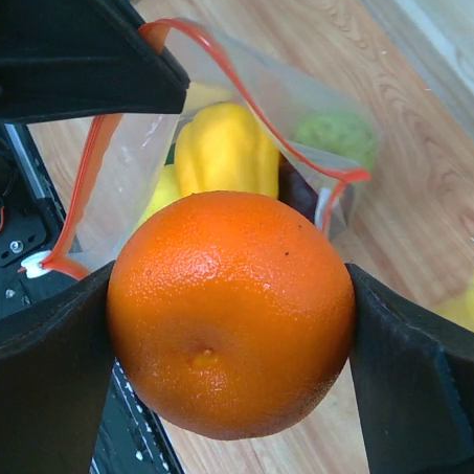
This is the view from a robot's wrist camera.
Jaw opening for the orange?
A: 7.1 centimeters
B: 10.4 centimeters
A: 7.1 centimeters
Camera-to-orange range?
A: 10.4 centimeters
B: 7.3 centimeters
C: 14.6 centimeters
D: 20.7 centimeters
A: 10.4 centimeters
